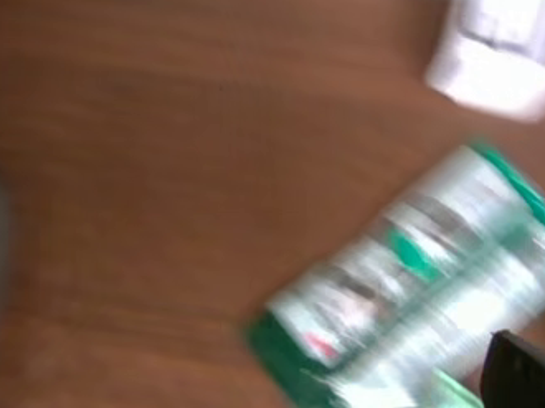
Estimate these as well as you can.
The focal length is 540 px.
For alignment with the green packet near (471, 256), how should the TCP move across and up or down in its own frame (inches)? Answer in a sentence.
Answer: The alignment correction needed for the green packet near (471, 256) in gripper coordinates is 8.5 in to the right and 7.6 in down.
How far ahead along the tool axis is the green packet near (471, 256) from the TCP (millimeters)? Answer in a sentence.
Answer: In the gripper's forward direction, the gap from the tips to the green packet near (471, 256) measures 314 mm.
